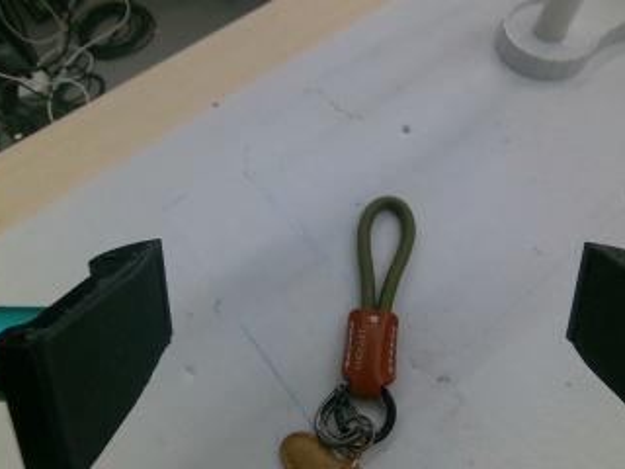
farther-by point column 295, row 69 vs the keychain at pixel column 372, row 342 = 9cm
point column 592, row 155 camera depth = 24cm
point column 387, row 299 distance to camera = 20cm
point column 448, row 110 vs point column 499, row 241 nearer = point column 499, row 241
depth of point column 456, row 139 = 25cm
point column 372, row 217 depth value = 22cm
